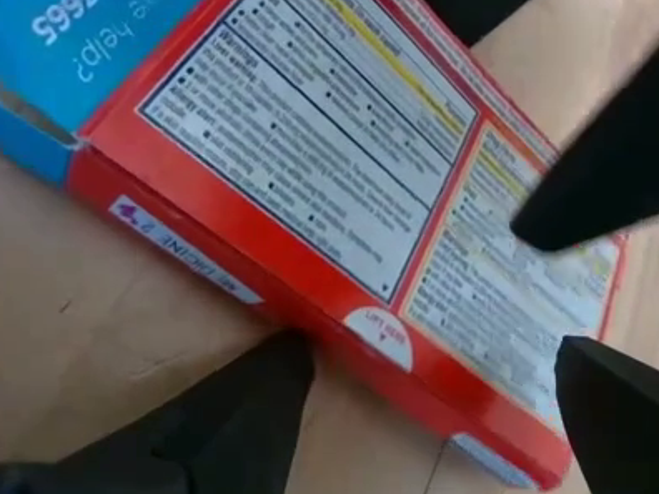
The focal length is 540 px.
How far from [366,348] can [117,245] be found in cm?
5.2

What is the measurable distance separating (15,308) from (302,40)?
7.4cm

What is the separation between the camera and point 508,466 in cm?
11.9

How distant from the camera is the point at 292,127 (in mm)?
108

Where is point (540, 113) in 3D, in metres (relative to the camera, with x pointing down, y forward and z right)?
(-0.044, 0.172, 0.069)

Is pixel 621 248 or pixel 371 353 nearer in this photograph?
pixel 371 353

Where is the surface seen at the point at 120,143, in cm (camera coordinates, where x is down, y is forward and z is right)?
(-1.7, 9.5, -3.5)

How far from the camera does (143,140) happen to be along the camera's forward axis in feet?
0.32

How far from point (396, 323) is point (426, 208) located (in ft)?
0.09

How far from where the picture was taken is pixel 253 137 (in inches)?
4.13

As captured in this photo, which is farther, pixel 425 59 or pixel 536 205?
pixel 425 59

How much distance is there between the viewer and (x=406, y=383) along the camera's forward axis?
10.8 cm

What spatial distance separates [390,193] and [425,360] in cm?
3.5

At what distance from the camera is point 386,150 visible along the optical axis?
0.371 feet

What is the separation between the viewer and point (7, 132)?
9.5cm

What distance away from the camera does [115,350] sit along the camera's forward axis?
0.348 ft

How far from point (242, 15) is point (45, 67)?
0.04 m

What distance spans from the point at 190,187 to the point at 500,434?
8.0 cm

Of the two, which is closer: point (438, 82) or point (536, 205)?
point (536, 205)

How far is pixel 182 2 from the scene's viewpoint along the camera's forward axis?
104 mm

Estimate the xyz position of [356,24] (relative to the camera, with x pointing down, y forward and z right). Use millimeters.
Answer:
(-47, 115, 6)
